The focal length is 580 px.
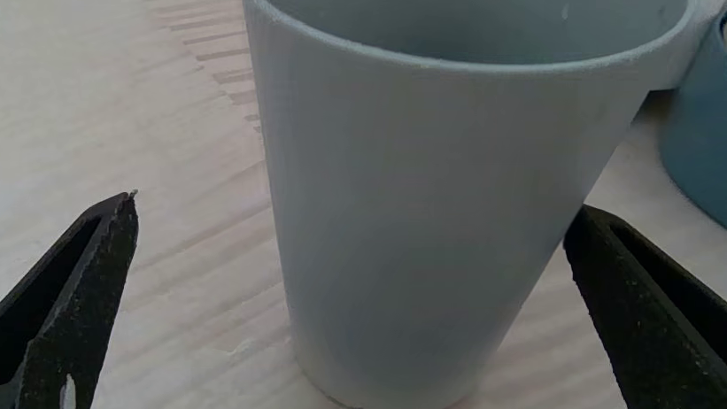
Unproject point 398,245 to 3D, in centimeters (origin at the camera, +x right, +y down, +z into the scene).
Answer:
(0.6, 0.7, 10.0)

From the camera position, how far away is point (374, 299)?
114 mm

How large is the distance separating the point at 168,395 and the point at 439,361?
0.09 metres

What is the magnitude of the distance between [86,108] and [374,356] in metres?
0.22

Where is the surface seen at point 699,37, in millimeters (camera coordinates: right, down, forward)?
(140, -69, 261)

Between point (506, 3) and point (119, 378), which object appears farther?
point (119, 378)

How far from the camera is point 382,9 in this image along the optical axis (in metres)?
0.13

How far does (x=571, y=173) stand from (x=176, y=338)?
13.6cm

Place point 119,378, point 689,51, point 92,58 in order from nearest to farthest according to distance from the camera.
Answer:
point 119,378 < point 689,51 < point 92,58

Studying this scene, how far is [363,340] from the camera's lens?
0.13m

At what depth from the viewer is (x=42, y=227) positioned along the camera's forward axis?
21.3 centimetres

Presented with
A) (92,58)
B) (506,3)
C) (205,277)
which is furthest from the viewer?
(92,58)

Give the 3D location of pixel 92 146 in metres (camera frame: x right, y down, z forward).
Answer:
(-0.124, -0.027, 0.252)

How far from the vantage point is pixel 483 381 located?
0.18 m

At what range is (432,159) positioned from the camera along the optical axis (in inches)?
3.32

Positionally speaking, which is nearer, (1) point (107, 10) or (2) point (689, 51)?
(2) point (689, 51)

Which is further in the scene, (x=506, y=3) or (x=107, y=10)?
(x=107, y=10)

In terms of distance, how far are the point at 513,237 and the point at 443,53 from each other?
2.09 inches

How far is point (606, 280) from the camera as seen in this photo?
0.363 feet

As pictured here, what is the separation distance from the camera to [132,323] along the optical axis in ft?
0.60

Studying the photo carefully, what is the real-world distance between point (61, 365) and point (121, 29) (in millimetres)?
304

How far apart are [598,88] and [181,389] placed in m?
0.14

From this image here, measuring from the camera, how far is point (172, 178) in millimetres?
240
